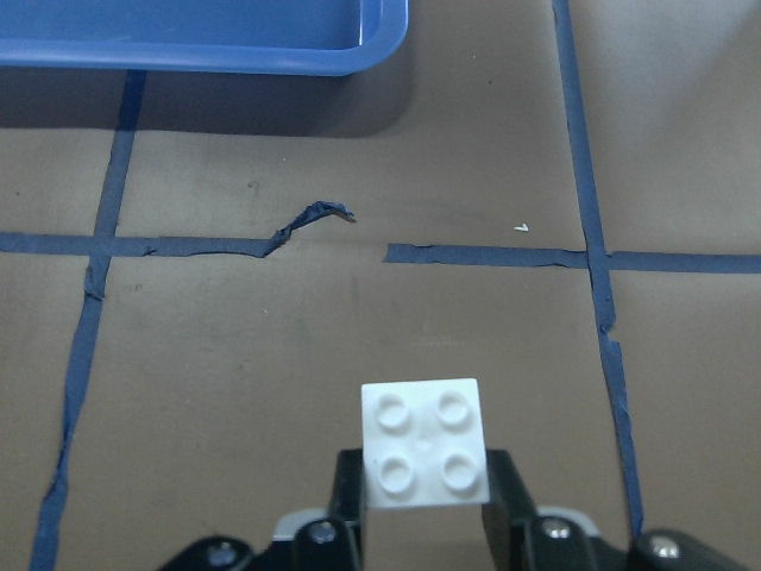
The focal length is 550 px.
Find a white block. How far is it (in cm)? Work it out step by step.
Pixel: (423, 451)
Opposite edges: (420, 382), (427, 504)
Size in the image = sqrt((427 - 420)**2 + (504 - 382)**2) = 122 px
Physical size ~ 3.1 cm
Distance from the camera = focal length * physical size / size in the image = 550 * 3.1 / 122 = 14.0 cm
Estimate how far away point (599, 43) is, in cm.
32.3
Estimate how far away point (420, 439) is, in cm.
14.7
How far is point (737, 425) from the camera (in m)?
0.248
